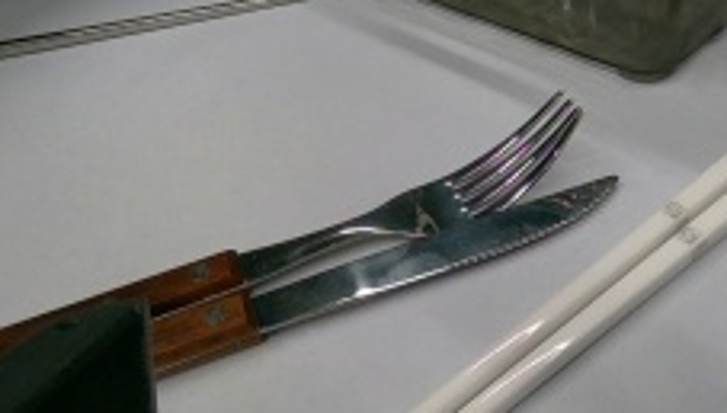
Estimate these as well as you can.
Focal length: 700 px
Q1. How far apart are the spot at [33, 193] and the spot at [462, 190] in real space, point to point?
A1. ~16 centimetres

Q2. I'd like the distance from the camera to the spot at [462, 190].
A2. ~20 centimetres

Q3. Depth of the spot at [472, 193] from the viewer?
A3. ~20 centimetres

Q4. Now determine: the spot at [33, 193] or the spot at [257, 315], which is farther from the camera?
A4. the spot at [33, 193]

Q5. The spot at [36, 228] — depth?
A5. ~24 centimetres

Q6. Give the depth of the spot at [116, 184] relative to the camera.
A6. ~25 centimetres

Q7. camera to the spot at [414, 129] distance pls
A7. ~24 centimetres

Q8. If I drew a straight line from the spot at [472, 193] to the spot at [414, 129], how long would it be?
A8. ~4 centimetres

